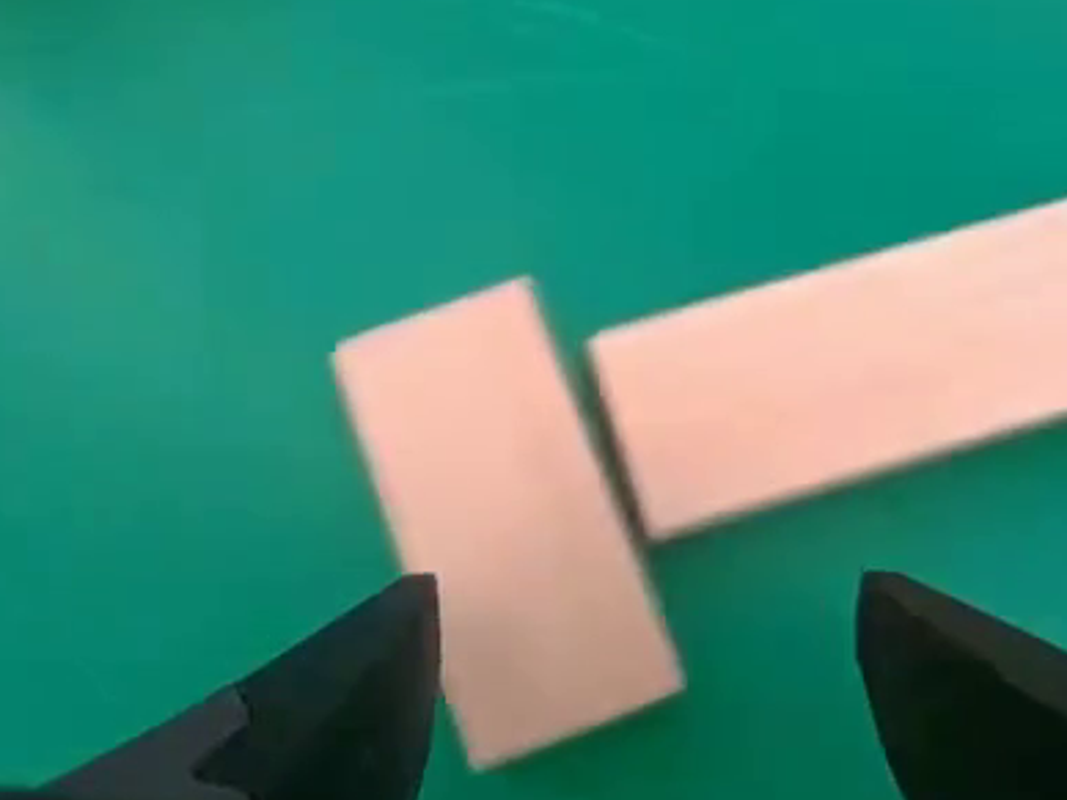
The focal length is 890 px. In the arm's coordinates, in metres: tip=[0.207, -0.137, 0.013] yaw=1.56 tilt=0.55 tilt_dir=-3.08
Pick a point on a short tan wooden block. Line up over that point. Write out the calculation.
Short tan wooden block: pixel (504, 518)
Going straight down, the gripper lands at: (648, 607)
Offset right in the picture ≈ -0.018 m
Offset up in the picture ≈ 0.011 m
Picture right, in the arm's axes = (cos(yaw), sin(yaw)) = (cos(1.56), sin(1.56)) = (0.011, 1.000)
Picture up, in the arm's axes = (-sin(yaw), cos(yaw)) = (-1.000, 0.011)
Move = offset right · picture right + offset up · picture up = -0.018 · (0.011, 1.000) + 0.011 · (-1.000, 0.011) = (-0.011, -0.018) m
New position = tip + move = (0.207, -0.137) + (-0.011, -0.018) = (0.196, -0.155) m
Length of the move = √((-0.011)² + (-0.018)²) = 0.021 m
Lined up already (within 0.02 m)? 0.021 ≥ 0.02, so no
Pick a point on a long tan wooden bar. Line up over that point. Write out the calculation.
Long tan wooden bar: pixel (1007, 325)
Going straight down, the gripper lands at: (648, 607)
Offset right in the picture ≈ 0.046 m
Offset up in the picture ≈ 0.034 m
Picture right, in the arm's axes = (cos(yaw), sin(yaw)) = (cos(1.56), sin(1.56)) = (0.011, 1.000)
Picture up, in the arm's axes = (-sin(yaw), cos(yaw)) = (-1.000, 0.011)
Move = offset right · picture right + offset up · picture up = 0.046 · (0.011, 1.000) + 0.034 · (-1.000, 0.011) = (-0.033, 0.046) m
New position = tip + move = (0.207, -0.137) + (-0.033, 0.046) = (0.174, -0.091) m
Length of the move = √((-0.033)² + 0.046²) = 0.057 m
Lined up already (within 0.02 m)? 0.057 ≥ 0.02, so no
